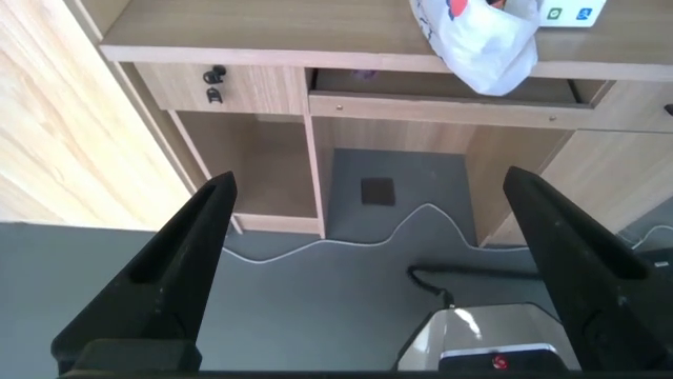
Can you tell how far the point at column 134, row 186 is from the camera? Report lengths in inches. Around 34.4 inches
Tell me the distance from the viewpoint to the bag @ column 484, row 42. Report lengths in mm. Around 417 millimetres
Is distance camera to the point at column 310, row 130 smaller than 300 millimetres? Nope
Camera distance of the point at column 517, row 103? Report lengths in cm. Around 59.6 centimetres
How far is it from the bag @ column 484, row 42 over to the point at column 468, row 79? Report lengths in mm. Around 49 millimetres
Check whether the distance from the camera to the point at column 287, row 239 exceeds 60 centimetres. Yep
